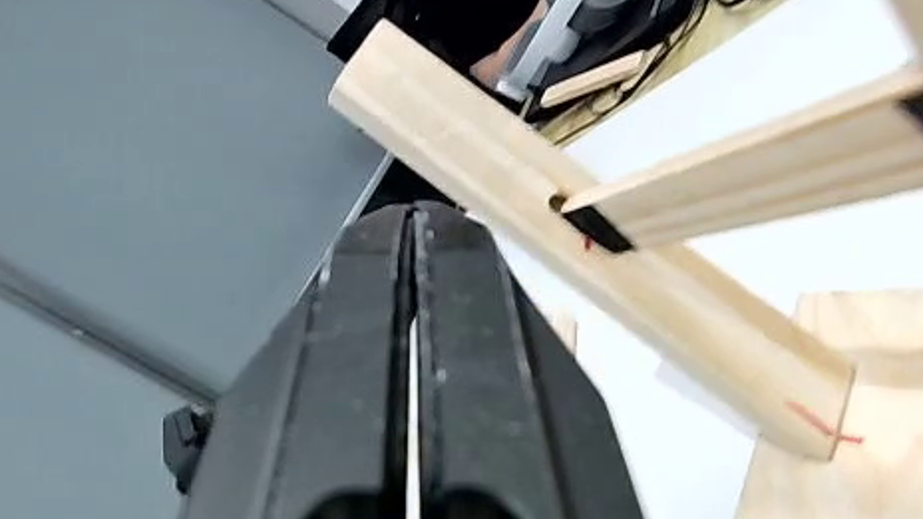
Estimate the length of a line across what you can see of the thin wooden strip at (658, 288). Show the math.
Physical span ≈ 21.2 cm
Opposite edges: (351, 62), (839, 422)
Span in pixels = √((839 − 351)² + (422 − 62)²) = 606 px
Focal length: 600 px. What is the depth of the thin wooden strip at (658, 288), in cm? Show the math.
Distance = focal length × physical span / span in pixels = 600 × 21.2 / 606 = 21.0 cm
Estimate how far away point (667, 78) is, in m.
0.564
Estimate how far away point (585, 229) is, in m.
0.215
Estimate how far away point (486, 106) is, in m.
0.229
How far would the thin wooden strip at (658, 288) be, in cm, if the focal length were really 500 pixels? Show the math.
Distance = focal length × physical span / span in pixels = 500 × 21.2 / 606 = 17.5 cm
